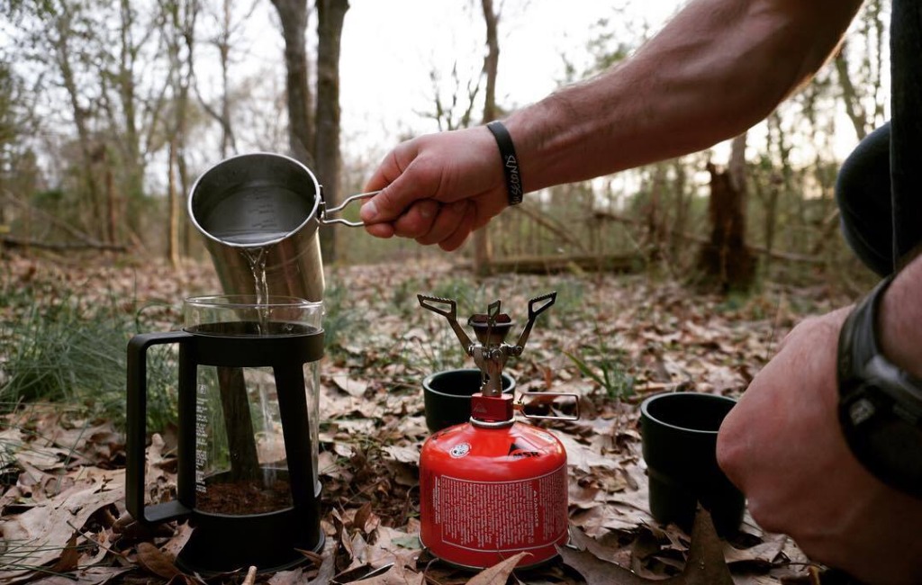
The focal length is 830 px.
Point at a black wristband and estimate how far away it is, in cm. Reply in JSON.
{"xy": [508, 161], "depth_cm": 70.9}
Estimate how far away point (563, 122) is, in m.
0.705
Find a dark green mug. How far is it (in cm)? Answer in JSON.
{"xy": [688, 459], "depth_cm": 59.3}
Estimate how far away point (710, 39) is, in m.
0.649
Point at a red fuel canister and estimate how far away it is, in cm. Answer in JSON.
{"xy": [493, 493], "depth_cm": 54.7}
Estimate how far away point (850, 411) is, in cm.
41.2
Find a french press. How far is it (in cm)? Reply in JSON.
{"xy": [239, 433], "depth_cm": 60.1}
